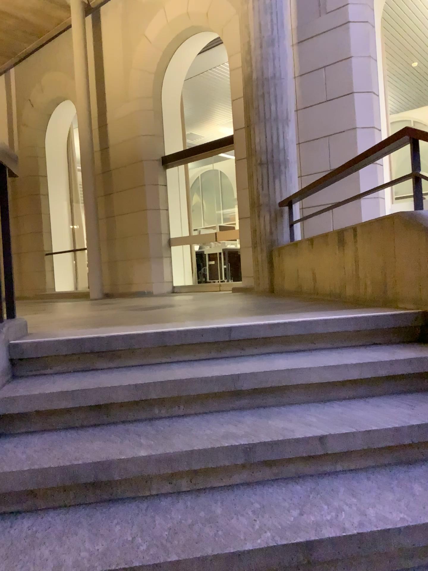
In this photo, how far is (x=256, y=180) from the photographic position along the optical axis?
495 cm

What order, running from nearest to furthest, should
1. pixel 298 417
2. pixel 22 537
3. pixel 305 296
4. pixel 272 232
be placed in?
pixel 22 537
pixel 298 417
pixel 305 296
pixel 272 232

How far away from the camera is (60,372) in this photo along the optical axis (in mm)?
1998

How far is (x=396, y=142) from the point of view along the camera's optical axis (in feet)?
9.17

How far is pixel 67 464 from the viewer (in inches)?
58.0

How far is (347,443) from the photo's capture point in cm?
161

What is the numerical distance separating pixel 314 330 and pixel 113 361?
952 millimetres

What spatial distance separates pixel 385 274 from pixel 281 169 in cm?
256

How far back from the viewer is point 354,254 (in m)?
3.07

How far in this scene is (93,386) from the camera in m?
1.83

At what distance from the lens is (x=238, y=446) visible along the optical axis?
1555 mm

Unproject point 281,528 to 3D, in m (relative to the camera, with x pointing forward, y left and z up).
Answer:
(1.28, -0.18, -0.67)

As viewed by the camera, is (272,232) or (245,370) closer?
(245,370)

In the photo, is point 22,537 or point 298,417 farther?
point 298,417

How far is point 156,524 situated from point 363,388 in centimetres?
104

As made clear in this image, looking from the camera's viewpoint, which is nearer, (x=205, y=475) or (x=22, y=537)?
(x=22, y=537)

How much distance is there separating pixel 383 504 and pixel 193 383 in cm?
78

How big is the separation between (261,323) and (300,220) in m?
2.40

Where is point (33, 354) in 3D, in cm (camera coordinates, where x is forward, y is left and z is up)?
(209, 79, -33)

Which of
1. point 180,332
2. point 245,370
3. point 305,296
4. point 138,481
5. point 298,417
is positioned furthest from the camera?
point 305,296

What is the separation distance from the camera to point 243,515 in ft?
4.44

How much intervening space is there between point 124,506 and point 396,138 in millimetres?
2437

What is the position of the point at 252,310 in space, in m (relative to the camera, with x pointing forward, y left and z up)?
(2.72, -0.22, -0.18)
